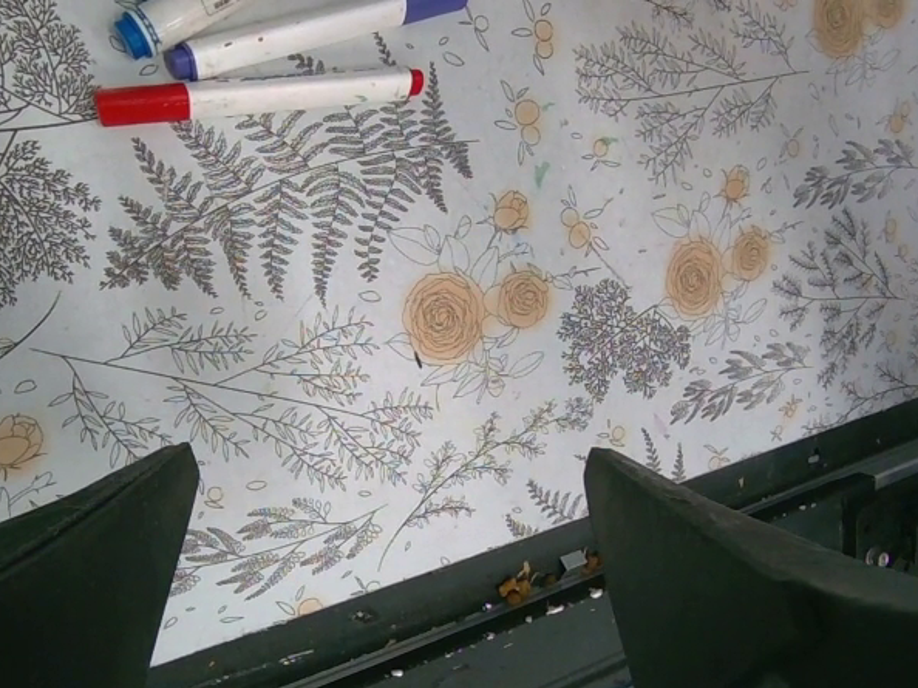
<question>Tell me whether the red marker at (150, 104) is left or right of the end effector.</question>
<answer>left</answer>
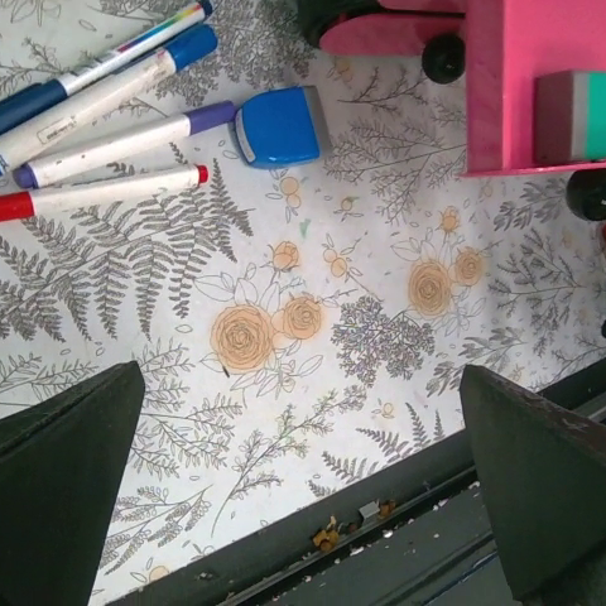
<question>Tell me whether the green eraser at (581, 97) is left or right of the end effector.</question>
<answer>right</answer>
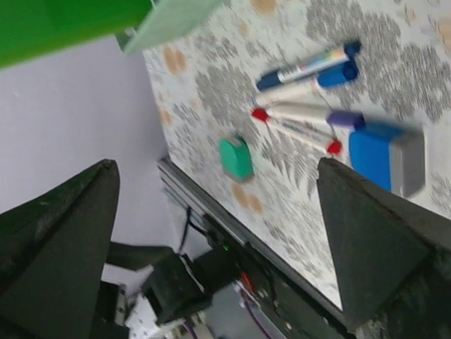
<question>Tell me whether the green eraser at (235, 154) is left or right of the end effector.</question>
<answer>right</answer>
